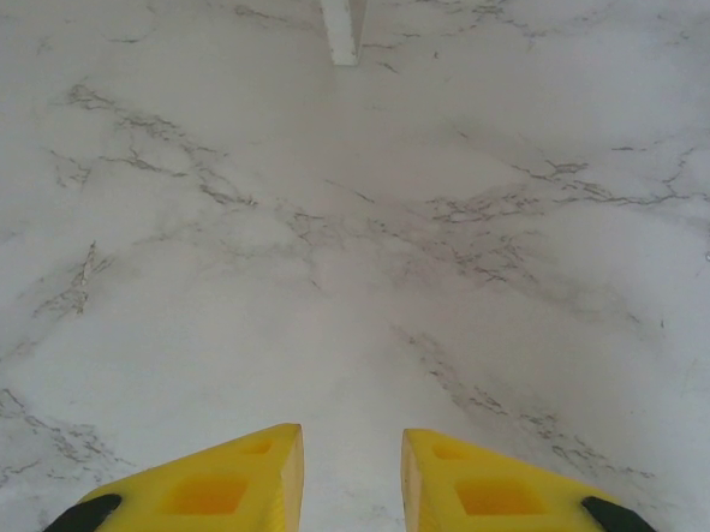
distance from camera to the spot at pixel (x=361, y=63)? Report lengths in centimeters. Maybe 23.5 cm.
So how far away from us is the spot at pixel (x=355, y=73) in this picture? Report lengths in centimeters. That's 23.3 cm.
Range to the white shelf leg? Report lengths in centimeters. Roughly 20.3 cm from the viewpoint.
